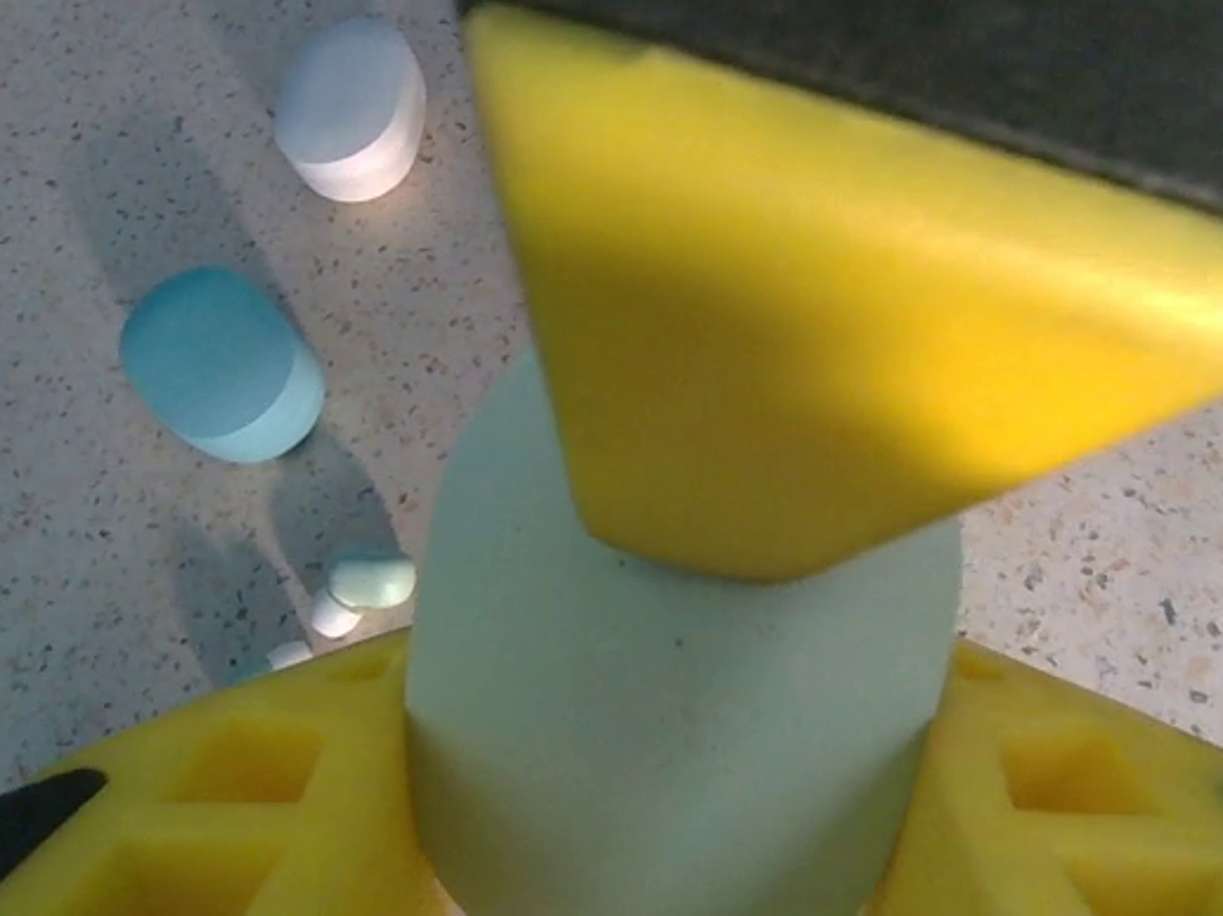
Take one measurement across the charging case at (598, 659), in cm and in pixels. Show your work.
Real size ~ 3.9 cm
Edges: (416, 606), (918, 753)
Size in the image = sqrt((918 - 416)**2 + (753 - 606)**2) = 523 px
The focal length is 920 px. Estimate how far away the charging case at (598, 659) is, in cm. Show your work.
Distance from the camera = focal length * real size / size in the image = 920 * 3.9 / 523 = 6.9 cm
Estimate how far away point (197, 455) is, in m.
0.255
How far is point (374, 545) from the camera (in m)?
0.235
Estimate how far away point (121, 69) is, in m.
0.336
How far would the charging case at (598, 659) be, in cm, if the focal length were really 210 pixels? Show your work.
Distance from the camera = focal length * real size / size in the image = 210 * 3.9 / 523 = 1.6 cm
